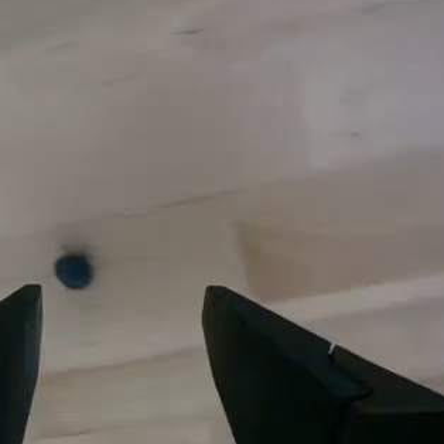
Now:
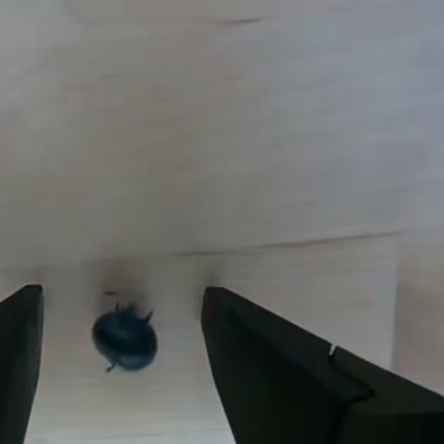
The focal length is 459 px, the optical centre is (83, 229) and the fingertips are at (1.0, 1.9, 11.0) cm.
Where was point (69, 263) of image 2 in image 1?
[38, 229]
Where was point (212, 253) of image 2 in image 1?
[121, 215]
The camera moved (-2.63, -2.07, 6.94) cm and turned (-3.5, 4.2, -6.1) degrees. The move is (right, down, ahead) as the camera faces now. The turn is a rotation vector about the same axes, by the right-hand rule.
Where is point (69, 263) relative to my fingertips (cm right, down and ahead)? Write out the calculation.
In image 1: (38, 229)
Lens distortion: small
With the camera's turn undone = (38, 229) rotated by (3.5, -4.2, 6.1) degrees = (5, 194)
Disparity in y = 194 − 263 = -69 px
Pixels from centre = 194 − 229 = -35 px
Depth = (focal length × move down − pixels from centre × move ahead) / disparity = (459 × (-2.07) − (-35) × 6.94) / (-69) = (-950.13 − (-242.9)) / (-69) = -707.23 / (-69) = 10.2 cm
Right of the camera = (x − centre x) × depth / focal length = (69 − 83) × 10.2 / 459 = -0.3 cm
Down from the camera = (y − centre y) × depth / focal length = (263 − 229) × 10.2 / 459 = 0.8 cm
From the fingertips = (right, down, depth) − fingertips = (-0.3, 0.8, 10.2) − (1.0, 1.9, 11.0) = (-1.3, -1.1, -0.8) cm
Would the fingertips close on that exact spot? maybe
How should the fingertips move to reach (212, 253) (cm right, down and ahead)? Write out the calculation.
In image 1: (121, 215)
Lens distortion: small
With the camera's turn undone = (121, 215) rotated by (3.5, -4.2, 6.1) degrees = (90, 189)
Disparity in x = 90 − 212 = -122 px
Pixels from centre = 90 − 83 = 7 px
Depth = (focal length × move right − pixels from centre × move ahead) / disparity = (459 × (-2.63) − 7 × 6.94) / (-122) = (-1207.17 − 48.58) / (-122) = -1255.75 / (-122) = 10.3 cm
Right of the camera = (x − centre x) × depth / focal length = (212 − 83) × 10.3 / 459 = 2.9 cm
Down from the camera = (y − centre y) × depth / focal length = (253 − 229) × 10.3 / 459 = 0.5 cm
From the fingertips = (right, down, depth) − fingertips = (2.9, 0.5, 10.3) − (1.0, 1.9, 11.0) = (1.9, -1.4, -0.7) cm
Would the fingertips close on that exact spot? maybe
